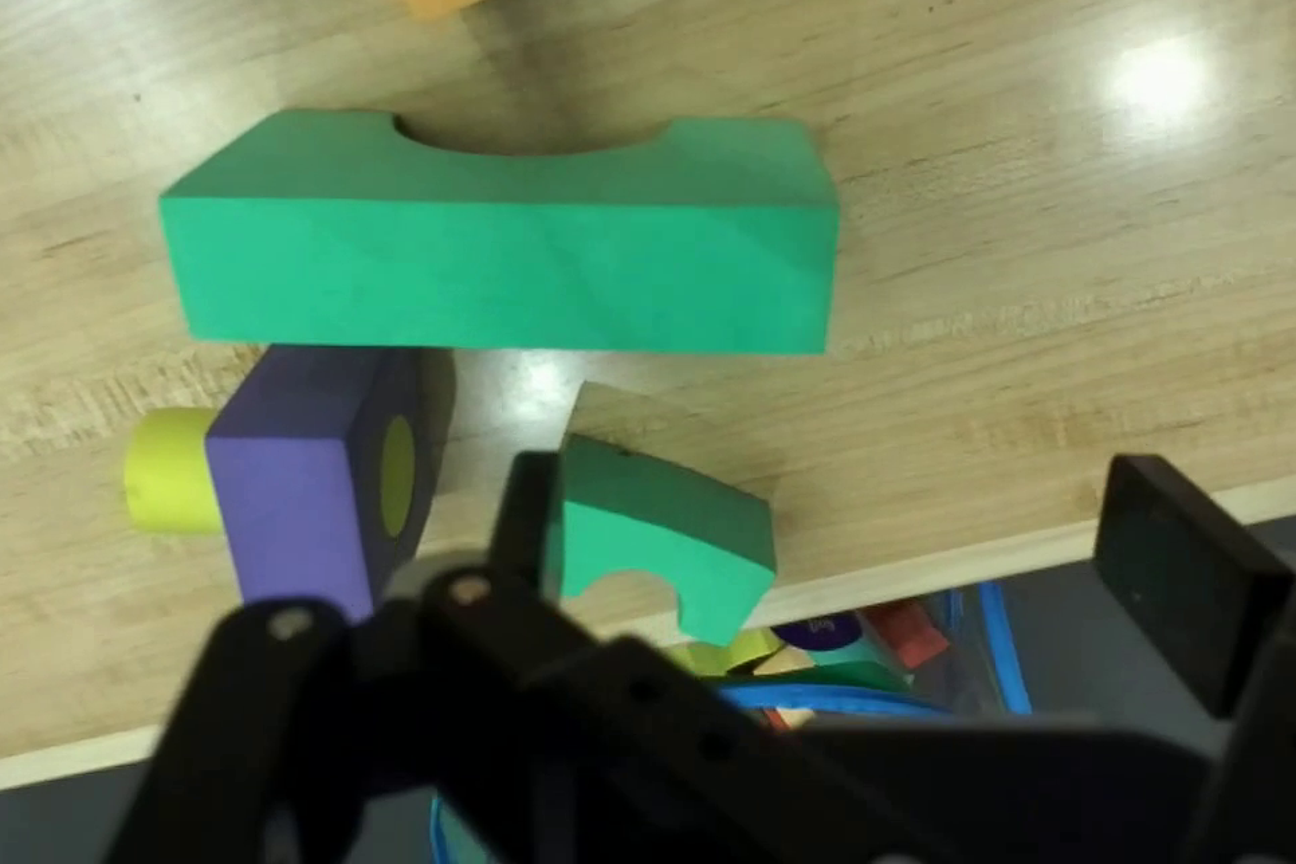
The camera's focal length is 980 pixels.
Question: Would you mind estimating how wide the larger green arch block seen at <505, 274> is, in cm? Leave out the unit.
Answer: 4.8

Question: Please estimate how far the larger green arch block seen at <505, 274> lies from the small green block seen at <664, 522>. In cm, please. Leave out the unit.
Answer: 12.7

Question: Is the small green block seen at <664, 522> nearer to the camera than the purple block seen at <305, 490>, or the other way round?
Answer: purple block

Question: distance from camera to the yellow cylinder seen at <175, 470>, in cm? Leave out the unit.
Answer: 28.3

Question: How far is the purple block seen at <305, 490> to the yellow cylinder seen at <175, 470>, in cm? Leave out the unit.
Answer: 5.3

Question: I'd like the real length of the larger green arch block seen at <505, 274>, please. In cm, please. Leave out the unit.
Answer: 15.2

